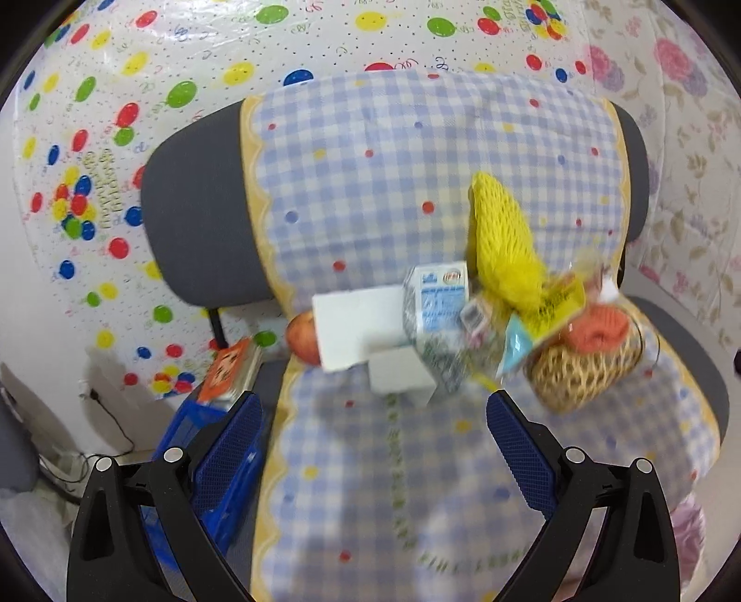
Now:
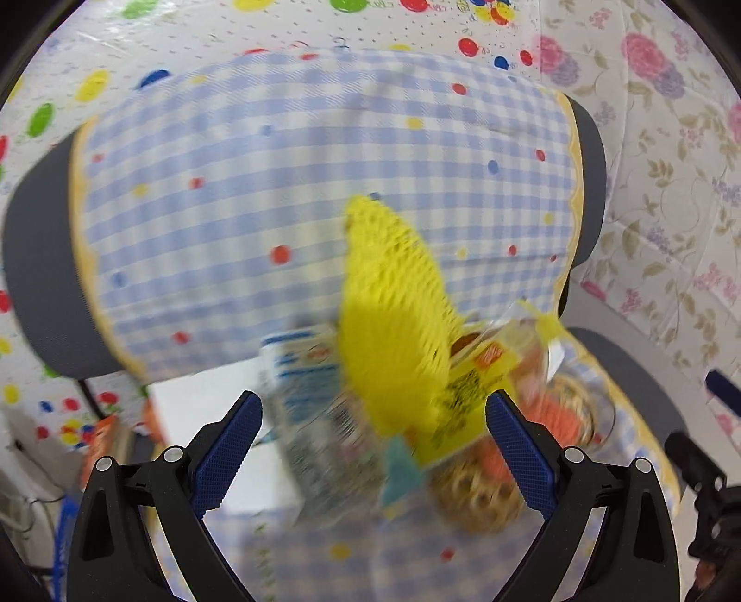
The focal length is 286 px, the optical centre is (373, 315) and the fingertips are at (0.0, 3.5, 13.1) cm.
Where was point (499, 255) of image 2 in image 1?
[569, 225]
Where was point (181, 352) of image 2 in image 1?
[333, 279]
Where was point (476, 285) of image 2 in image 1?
[553, 248]
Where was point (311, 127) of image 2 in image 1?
[446, 126]
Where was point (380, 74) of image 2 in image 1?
[483, 93]
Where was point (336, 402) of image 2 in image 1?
[467, 306]
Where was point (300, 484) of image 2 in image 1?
[435, 371]
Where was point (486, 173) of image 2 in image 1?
[557, 164]
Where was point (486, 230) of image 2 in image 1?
[559, 206]
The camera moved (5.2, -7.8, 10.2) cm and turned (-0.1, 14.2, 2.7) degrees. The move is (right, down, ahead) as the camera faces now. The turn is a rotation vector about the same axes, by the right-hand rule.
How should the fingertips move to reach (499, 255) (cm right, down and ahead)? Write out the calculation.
Match in image 1: (569, 225)
Lens distortion: too large to triangulate
Estimated depth ≈ 29.7 cm
Right of the camera ≈ 14.2 cm
Down from the camera ≈ -6.8 cm
Offset = (right, down, depth) − fingertips = (14.2, -6.8, 29.7) − (0.0, 3.5, 13.1) = (14.2, -10.3, 16.6) cm
Between the fingers? no
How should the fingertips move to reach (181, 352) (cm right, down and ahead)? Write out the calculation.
Match in image 1: (333, 279)
Lens distortion: too large to triangulate
Estimated depth ≈ 23.4 cm
Right of the camera ≈ -18.8 cm
Down from the camera ≈ 3.7 cm
Offset = (right, down, depth) − fingertips = (-18.8, 3.7, 23.4) − (0.0, 3.5, 13.1) = (-18.8, 0.2, 10.3) cm
Between the fingers? no
